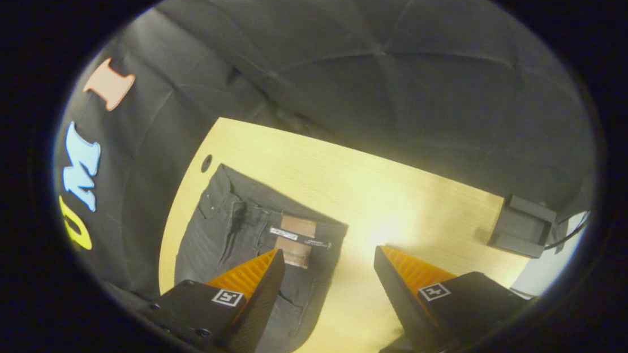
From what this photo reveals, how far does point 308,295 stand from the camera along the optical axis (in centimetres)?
15.1

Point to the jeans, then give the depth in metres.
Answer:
[246,237], 0.218 metres

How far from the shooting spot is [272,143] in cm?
31.4

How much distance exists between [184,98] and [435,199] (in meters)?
0.800

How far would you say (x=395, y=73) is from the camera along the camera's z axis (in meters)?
0.310

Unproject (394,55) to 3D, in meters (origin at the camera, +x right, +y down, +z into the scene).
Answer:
(0.159, -0.283, 0.268)

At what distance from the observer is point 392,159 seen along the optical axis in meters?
0.678

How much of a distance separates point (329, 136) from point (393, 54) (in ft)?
1.713

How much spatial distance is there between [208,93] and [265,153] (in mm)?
514

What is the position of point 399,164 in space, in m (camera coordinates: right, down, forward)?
(0.093, -0.014, 0.182)

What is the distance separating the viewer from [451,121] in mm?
348

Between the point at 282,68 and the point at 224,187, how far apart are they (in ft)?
1.334

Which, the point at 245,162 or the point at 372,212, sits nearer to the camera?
the point at 372,212

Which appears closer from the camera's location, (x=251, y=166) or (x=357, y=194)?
(x=357, y=194)

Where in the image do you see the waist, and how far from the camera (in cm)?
[280,214], 18.9 cm

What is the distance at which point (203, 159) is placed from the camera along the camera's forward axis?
18.33 inches

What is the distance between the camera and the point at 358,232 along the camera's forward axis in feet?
0.577

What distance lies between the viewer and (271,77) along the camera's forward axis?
1.665 ft

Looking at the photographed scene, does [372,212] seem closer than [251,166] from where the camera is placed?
Yes
